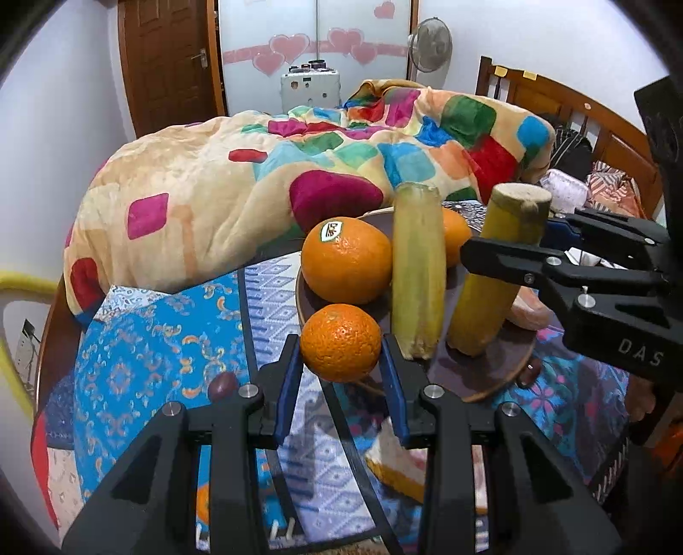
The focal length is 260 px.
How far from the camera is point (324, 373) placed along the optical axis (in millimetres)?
102

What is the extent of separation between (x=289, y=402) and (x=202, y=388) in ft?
0.373

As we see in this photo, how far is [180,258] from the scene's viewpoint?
13.61 inches

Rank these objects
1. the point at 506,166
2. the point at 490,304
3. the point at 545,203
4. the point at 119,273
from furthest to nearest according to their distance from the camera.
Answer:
the point at 506,166 → the point at 119,273 → the point at 490,304 → the point at 545,203

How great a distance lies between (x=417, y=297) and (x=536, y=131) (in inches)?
23.74

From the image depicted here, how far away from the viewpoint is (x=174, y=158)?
474 millimetres

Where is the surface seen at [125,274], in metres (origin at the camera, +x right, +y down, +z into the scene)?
(-0.388, -0.001, 0.350)

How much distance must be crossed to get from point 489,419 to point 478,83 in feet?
5.932

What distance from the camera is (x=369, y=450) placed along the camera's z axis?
125 millimetres

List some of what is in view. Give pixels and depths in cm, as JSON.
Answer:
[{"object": "larger orange", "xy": [345, 260], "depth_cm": 16.2}, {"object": "small oval sticker", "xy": [332, 230], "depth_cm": 16.7}]

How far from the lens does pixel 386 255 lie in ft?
0.556

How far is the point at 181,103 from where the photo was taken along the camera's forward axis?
1.642m

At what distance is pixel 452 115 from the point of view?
0.562 metres

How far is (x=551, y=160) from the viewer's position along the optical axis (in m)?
0.702

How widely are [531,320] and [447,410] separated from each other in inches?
5.30

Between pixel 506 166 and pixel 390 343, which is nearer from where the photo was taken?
pixel 390 343

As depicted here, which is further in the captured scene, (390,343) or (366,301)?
(366,301)

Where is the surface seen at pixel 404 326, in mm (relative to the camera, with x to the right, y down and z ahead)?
(36, 30, 148)
